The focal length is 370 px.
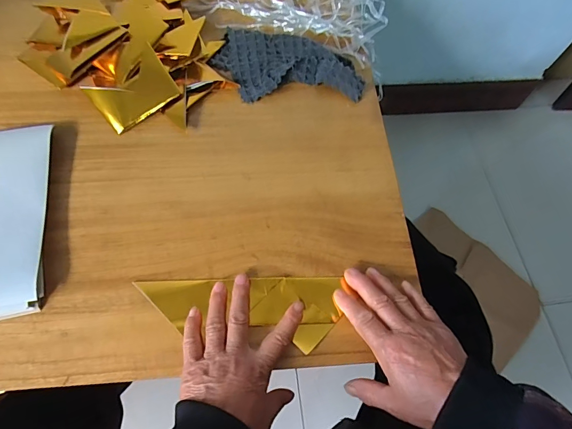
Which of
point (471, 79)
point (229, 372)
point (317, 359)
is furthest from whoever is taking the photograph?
point (471, 79)

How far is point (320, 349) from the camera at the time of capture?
0.362m

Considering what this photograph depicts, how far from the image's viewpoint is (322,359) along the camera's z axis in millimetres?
358

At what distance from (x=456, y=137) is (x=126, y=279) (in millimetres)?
949

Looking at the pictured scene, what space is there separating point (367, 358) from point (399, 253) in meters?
0.120

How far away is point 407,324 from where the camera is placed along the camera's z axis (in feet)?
1.106

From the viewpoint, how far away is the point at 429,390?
0.300 m

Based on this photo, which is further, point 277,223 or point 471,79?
point 471,79

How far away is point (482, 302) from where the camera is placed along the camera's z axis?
0.868 meters

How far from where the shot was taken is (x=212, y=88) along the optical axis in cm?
49.1

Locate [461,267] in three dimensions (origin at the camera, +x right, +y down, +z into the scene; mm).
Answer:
(417, 125, 880)

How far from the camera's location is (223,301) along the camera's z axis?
1.206 ft

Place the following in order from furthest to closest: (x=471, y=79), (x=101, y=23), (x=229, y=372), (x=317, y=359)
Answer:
(x=471, y=79) → (x=101, y=23) → (x=317, y=359) → (x=229, y=372)

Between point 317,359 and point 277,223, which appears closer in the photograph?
point 317,359

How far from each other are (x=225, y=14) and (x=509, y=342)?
2.883 ft

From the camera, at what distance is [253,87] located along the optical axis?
19.42 inches

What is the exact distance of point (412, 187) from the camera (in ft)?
3.708

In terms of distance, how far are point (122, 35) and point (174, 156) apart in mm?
175

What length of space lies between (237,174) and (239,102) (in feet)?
0.358

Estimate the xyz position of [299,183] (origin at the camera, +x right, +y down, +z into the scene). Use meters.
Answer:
(0.016, -0.037, 0.441)

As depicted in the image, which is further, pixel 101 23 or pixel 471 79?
pixel 471 79

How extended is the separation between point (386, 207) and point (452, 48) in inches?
27.57

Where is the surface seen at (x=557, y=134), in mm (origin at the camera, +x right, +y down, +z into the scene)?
(852, -252, 1161)
